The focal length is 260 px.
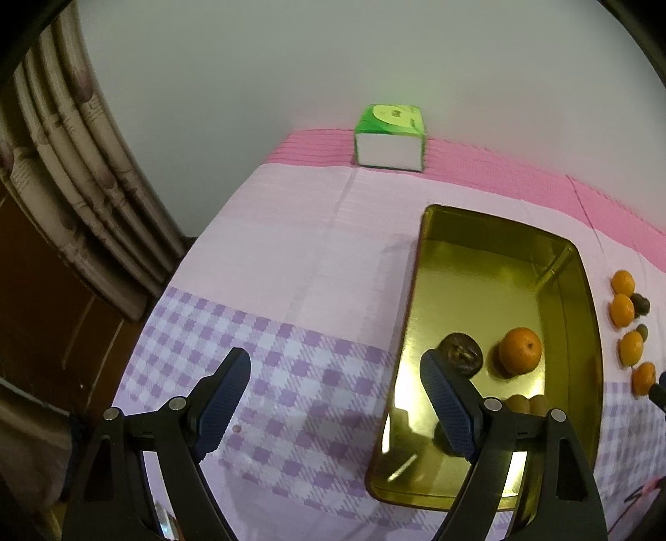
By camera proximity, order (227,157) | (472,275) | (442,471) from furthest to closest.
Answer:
(227,157) > (472,275) > (442,471)

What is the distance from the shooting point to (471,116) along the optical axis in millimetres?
323

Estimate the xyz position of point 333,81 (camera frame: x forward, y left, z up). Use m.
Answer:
(0.350, 0.001, 0.349)

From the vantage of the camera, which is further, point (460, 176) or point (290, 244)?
point (460, 176)

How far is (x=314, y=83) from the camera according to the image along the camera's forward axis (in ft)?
1.181

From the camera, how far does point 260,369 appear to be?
19.5 centimetres

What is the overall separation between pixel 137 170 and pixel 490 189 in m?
1.034

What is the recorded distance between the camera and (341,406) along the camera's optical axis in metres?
0.173

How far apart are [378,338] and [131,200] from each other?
3.193ft

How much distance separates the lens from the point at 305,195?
31.6 cm

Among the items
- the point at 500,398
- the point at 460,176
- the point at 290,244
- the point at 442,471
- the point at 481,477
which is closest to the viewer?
the point at 481,477

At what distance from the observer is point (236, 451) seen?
15.8 cm

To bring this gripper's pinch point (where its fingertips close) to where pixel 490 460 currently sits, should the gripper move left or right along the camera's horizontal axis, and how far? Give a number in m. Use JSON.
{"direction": "right", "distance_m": 0.042}

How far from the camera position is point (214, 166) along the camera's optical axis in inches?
23.55

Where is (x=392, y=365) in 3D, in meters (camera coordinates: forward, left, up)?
(0.186, -0.045, -0.065)

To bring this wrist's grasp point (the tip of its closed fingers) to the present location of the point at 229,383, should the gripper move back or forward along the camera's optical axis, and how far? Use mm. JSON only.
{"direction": "back", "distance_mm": 43}

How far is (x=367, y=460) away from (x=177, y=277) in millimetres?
273

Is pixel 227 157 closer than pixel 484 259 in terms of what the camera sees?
No

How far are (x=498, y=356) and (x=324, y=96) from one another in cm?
47.4

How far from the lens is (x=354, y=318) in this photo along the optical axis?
212mm

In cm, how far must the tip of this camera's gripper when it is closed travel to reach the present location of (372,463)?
7.0

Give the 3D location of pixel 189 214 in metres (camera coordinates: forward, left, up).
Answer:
(0.824, 0.536, 0.249)

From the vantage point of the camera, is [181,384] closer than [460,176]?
Yes

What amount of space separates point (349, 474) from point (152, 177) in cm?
100.5

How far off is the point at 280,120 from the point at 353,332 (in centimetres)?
45.8

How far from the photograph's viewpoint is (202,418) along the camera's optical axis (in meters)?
0.064

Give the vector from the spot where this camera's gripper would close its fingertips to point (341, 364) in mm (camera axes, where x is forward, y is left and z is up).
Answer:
(60, -6, -30)
